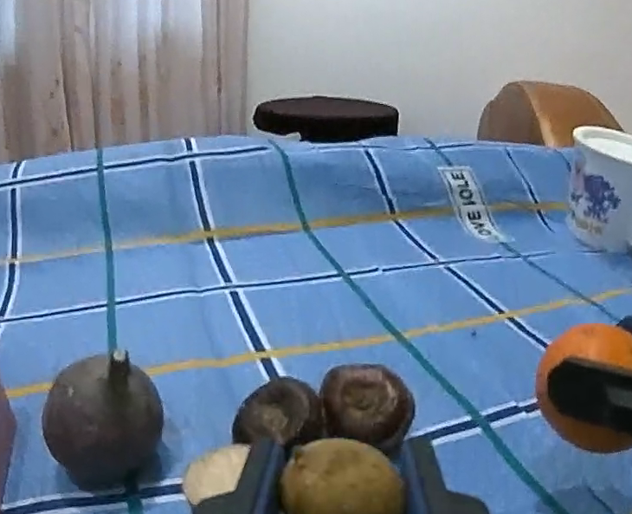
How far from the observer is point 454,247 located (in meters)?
0.412

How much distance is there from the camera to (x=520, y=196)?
0.484 meters

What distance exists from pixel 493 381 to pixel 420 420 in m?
0.052

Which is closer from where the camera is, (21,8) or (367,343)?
(367,343)

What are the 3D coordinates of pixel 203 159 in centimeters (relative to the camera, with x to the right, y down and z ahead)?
(-9.4, -8.2, 43.3)

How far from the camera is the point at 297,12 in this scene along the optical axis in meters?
2.414

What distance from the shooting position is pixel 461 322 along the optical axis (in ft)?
1.014

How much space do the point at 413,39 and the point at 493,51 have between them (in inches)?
15.41

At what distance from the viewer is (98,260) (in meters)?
0.366

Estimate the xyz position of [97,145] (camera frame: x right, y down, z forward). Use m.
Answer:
(-0.680, -0.361, 1.534)

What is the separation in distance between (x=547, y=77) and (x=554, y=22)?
288 millimetres

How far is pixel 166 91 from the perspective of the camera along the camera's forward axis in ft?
6.470

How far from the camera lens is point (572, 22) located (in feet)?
7.155

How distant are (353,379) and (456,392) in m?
0.063

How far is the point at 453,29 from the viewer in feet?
7.648

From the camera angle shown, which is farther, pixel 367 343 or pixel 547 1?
pixel 547 1

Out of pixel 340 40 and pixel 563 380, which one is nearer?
pixel 563 380
